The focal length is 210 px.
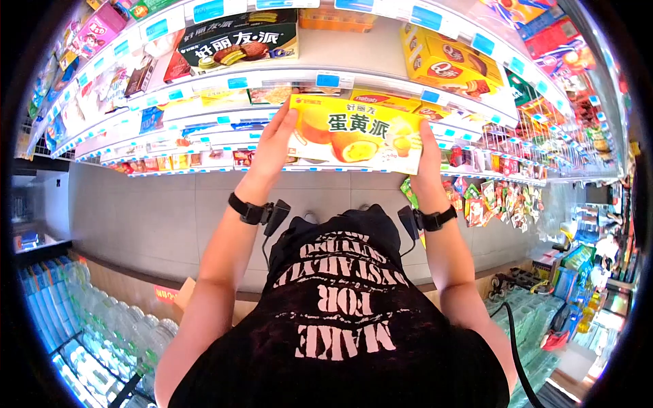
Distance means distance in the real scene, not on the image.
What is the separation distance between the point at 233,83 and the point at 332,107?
0.818 ft

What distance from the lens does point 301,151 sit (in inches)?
13.28

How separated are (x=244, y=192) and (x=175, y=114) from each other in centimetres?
51.2

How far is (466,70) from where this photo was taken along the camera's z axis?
0.291 m

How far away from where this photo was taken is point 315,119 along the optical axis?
0.318 metres

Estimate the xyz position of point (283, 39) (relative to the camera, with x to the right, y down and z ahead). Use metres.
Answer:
(-0.082, -0.303, 0.293)

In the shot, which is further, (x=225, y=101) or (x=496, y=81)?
(x=225, y=101)

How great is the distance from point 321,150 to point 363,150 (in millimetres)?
69

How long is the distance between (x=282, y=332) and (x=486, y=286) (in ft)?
7.661

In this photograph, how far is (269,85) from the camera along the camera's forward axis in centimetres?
48.2

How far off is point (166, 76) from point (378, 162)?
0.535 m

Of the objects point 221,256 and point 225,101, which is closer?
point 221,256

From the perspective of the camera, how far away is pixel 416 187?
36.3 cm

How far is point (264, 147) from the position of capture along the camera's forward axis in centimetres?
32.1

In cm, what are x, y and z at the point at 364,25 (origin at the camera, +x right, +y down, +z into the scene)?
(8.6, -41.4, 34.6)

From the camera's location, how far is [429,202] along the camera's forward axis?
14.03 inches

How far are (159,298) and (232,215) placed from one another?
1.771 m

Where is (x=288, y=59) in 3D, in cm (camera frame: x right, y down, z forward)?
(-8.2, -30.2, 35.7)

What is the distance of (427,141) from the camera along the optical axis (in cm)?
30.7

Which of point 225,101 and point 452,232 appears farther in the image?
point 225,101

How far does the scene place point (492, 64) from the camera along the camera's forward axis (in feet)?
0.949
